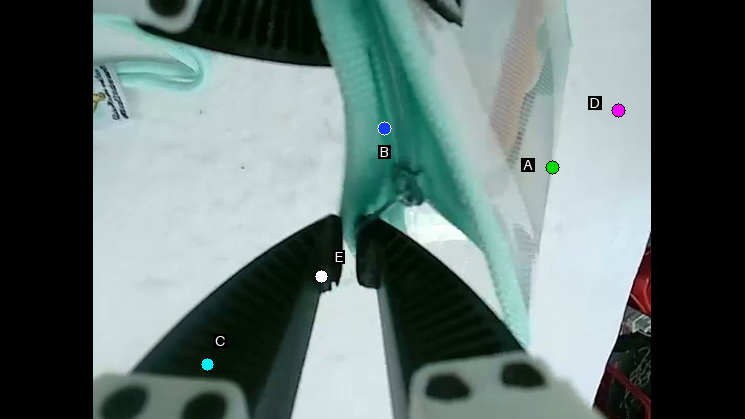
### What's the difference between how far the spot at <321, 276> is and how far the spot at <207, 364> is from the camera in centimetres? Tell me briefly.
Approximately 3.9 cm.

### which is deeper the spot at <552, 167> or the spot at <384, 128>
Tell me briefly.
The spot at <552, 167> sits farther back.

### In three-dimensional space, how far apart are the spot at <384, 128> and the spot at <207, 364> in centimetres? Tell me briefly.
Looks like 7.9 cm.

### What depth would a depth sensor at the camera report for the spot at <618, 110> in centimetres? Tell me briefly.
Its depth is about 31.6 cm.

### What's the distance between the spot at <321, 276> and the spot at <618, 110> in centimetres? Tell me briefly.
About 27.5 cm, straight-line.

